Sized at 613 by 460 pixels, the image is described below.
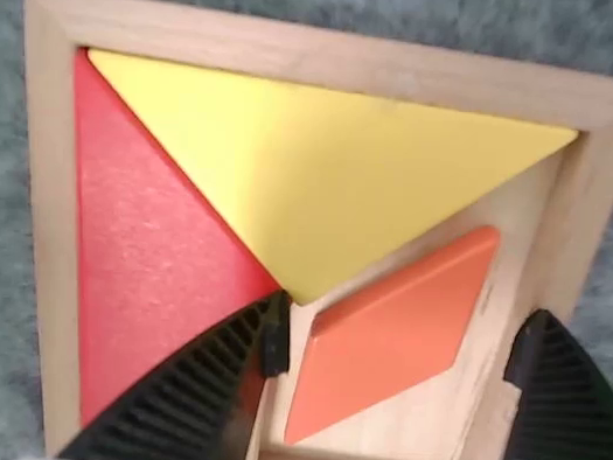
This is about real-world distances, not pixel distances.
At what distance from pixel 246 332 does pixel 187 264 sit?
0.88 inches

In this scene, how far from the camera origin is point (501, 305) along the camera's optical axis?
12.6 centimetres

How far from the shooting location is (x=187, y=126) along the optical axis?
106mm

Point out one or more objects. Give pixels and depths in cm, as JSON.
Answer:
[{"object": "orange parallelogram", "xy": [390, 329], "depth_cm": 12.3}, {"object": "tray", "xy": [47, 178], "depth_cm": 11.3}, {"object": "yellow triangle", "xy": [321, 190], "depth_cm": 11.0}, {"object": "red triangle", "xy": [146, 272], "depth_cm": 12.0}]

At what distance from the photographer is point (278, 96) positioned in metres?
0.103

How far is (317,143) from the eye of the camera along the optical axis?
0.348ft

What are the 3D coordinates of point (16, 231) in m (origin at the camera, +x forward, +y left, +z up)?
(0.128, 0.069, 0.000)

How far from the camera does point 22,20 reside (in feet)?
0.362

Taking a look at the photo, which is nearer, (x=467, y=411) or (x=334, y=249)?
(x=334, y=249)

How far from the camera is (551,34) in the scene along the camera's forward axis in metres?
0.105

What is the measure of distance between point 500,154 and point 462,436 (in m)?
0.079

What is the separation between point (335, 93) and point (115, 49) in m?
0.043

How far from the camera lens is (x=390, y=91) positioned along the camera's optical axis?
0.337 feet

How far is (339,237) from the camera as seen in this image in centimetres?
11.3

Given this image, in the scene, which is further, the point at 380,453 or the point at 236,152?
the point at 380,453

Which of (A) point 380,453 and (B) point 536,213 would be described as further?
(A) point 380,453

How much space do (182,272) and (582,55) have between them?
0.316 ft

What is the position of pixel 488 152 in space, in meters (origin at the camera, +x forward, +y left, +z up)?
(0.105, -0.037, 0.016)
